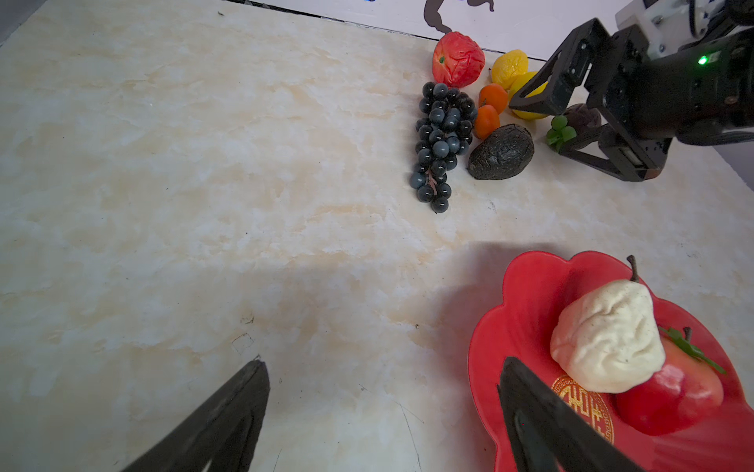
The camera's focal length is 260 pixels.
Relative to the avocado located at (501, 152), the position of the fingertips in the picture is lower.
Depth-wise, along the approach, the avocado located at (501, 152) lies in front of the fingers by 24.7 cm.
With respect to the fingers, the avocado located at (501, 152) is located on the right.
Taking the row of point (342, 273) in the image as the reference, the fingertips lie below it.
